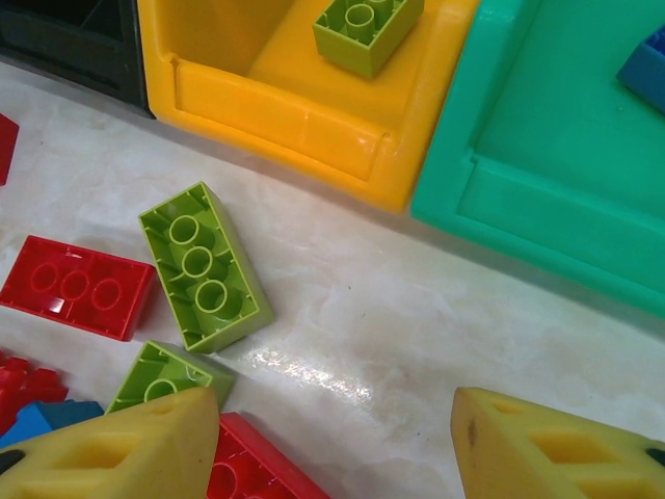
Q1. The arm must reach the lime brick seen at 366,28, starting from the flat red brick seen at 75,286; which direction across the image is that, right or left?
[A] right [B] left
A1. A

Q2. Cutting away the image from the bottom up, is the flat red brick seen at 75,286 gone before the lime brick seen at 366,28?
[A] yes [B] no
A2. A

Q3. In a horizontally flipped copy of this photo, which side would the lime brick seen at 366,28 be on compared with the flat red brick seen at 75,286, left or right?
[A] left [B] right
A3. A

